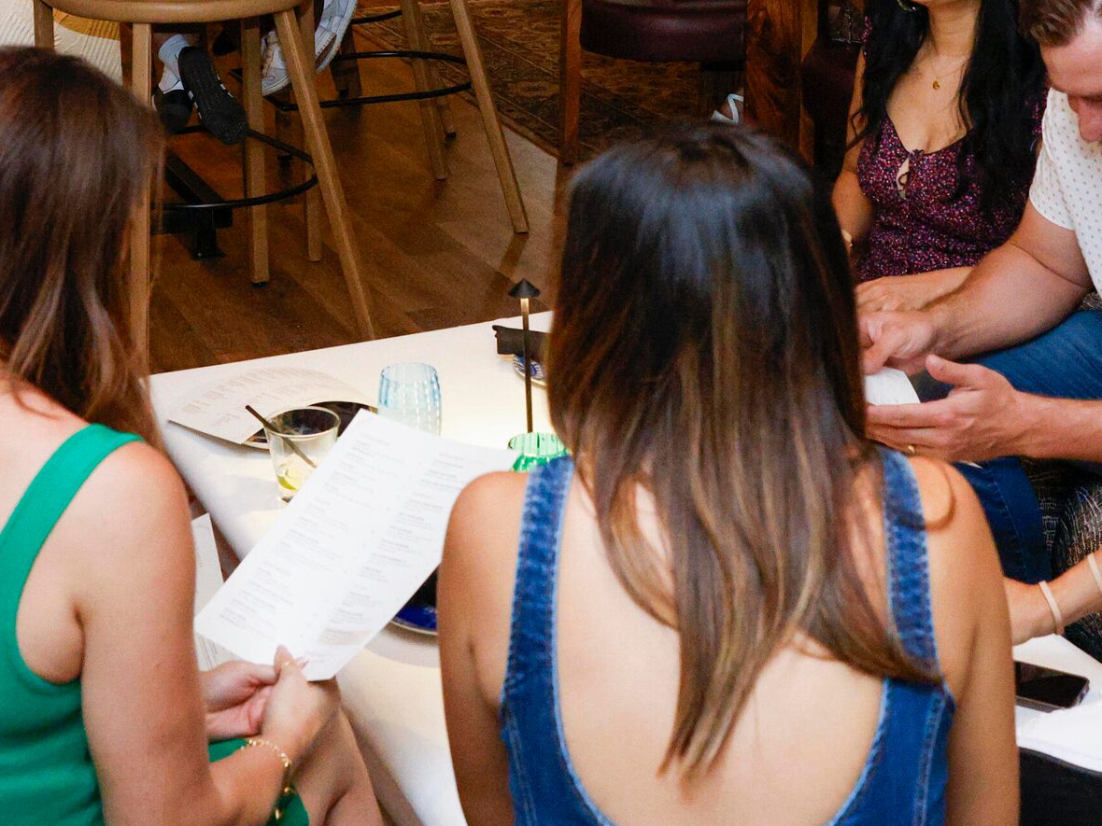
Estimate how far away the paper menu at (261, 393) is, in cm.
254.7
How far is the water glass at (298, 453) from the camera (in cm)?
234.2
